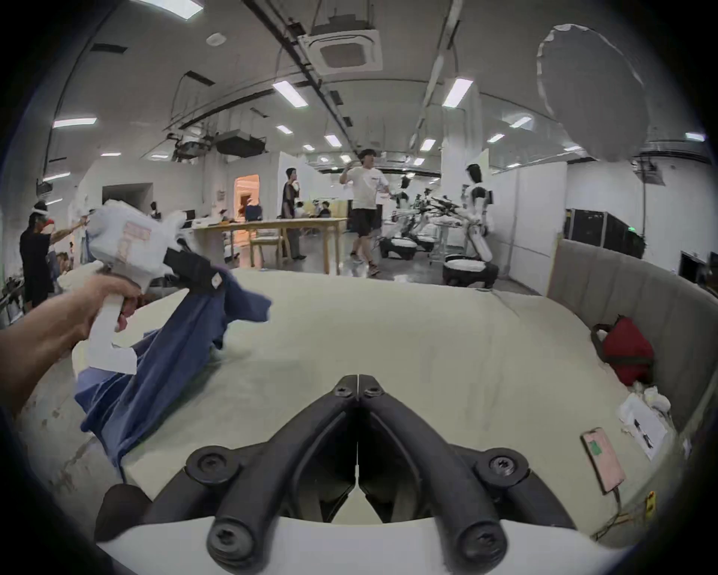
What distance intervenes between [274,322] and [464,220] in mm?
2402

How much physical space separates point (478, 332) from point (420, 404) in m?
0.368

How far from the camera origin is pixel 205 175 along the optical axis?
5.518m

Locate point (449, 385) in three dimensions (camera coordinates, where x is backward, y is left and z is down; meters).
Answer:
(-0.398, -0.194, 0.208)

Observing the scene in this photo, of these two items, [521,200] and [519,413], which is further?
[521,200]

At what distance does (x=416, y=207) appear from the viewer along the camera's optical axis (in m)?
3.553

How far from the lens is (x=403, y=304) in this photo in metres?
0.811

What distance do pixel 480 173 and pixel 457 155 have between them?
3.592 m

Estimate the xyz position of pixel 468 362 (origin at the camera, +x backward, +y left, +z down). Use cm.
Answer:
(-46.7, -27.5, 18.6)

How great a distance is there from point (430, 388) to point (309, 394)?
0.245 metres

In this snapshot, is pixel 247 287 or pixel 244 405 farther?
pixel 247 287

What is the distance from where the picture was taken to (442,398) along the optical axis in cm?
36.4

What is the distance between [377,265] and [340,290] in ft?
8.504

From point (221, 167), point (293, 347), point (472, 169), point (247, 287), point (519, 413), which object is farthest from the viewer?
point (221, 167)

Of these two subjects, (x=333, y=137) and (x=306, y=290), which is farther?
(x=333, y=137)

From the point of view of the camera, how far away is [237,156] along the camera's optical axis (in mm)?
5880

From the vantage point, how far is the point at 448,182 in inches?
192.77

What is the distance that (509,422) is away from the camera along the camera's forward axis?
28.1cm

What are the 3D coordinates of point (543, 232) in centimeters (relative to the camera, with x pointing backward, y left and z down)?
(-197.2, -234.0, -70.3)

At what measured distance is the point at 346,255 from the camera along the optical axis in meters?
4.181

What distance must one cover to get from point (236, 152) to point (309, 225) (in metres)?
6.299

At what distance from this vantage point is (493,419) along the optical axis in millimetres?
295

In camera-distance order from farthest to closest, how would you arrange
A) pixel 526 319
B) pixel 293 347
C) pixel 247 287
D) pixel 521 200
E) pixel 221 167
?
pixel 221 167 > pixel 521 200 > pixel 247 287 > pixel 526 319 > pixel 293 347
